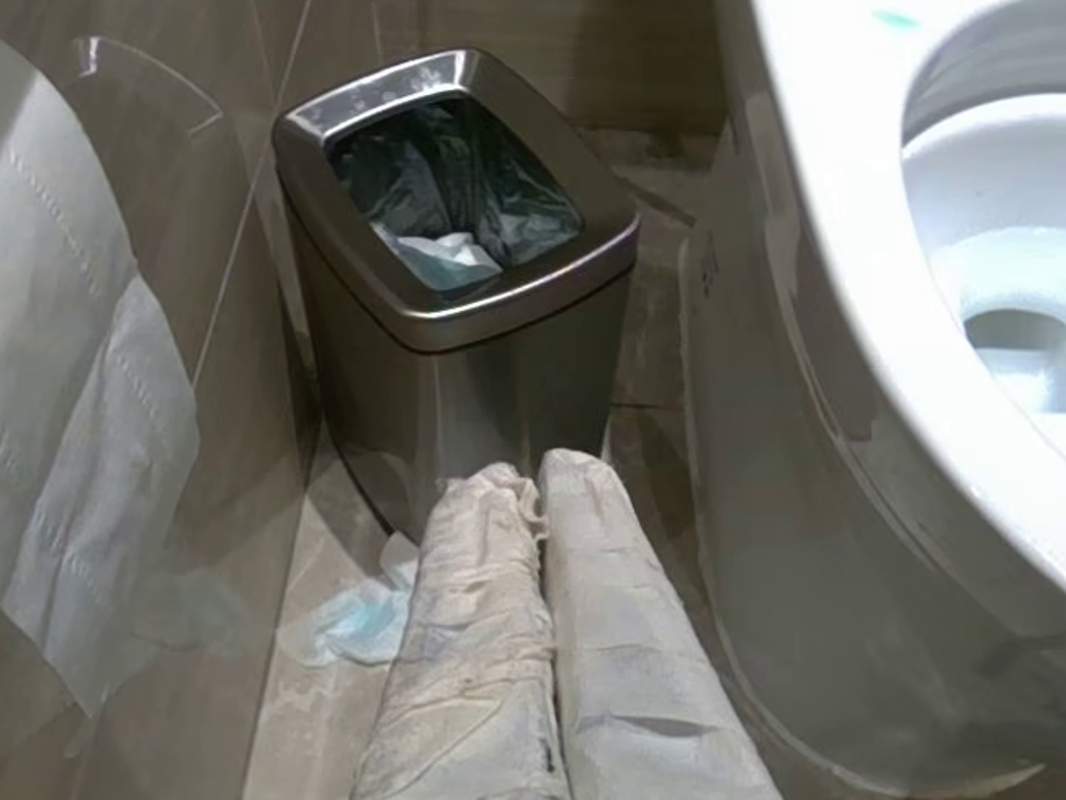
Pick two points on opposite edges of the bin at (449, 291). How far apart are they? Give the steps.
Real size: about 22.6 cm
Edge pixels: (307, 319), (635, 255)
Apparent size = sqrt((635 - 307)^2 + (319 - 255)^2) = 334 px
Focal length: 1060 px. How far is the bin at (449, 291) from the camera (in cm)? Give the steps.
Depth = focal length * real size / apparent size = 1060 * 22.6 / 334 = 71.7 cm
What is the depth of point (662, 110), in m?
1.18
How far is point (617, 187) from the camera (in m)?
0.67
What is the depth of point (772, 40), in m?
0.54
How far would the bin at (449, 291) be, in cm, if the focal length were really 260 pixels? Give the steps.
Depth = focal length * real size / apparent size = 260 * 22.6 / 334 = 17.6 cm
